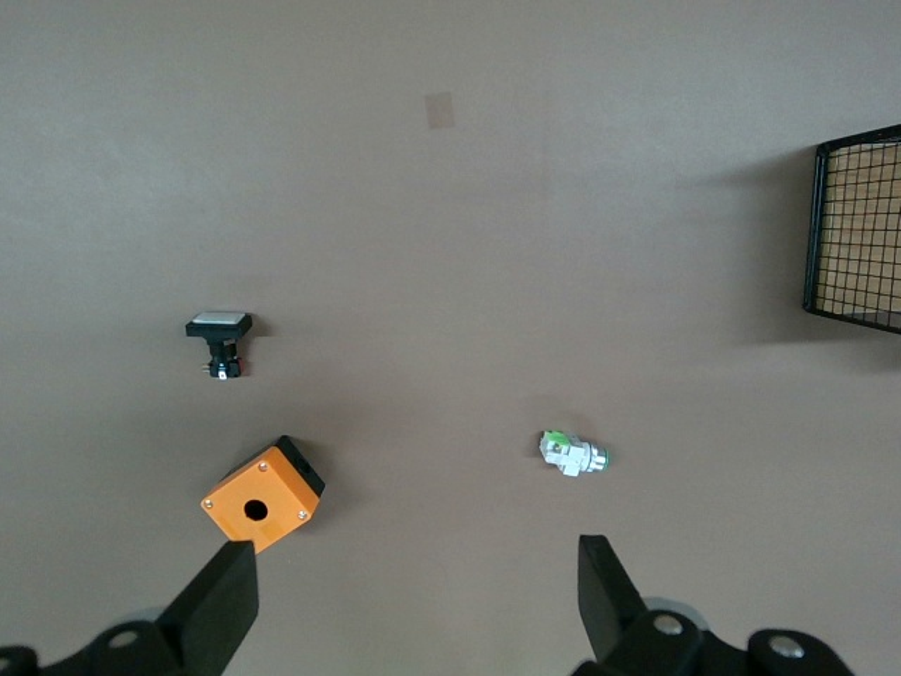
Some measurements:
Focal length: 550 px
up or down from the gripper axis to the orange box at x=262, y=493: down
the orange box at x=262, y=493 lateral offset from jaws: 16.7 centimeters left
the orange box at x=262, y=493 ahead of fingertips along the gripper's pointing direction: 32.6 centimeters
